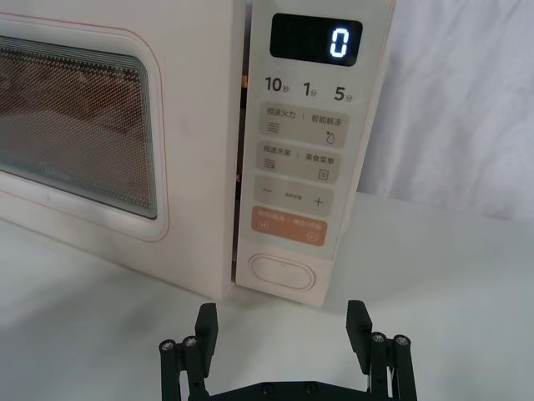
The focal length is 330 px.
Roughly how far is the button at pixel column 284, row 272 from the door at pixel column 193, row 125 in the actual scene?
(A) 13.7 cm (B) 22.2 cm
(A) 13.7 cm
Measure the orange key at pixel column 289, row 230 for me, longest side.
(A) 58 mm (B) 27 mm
(A) 58 mm
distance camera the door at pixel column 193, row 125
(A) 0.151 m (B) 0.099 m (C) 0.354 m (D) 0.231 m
(D) 0.231 m
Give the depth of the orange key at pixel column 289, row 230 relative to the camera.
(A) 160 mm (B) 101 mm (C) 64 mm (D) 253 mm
(D) 253 mm
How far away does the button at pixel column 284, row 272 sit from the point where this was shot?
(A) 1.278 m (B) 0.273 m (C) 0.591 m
(B) 0.273 m
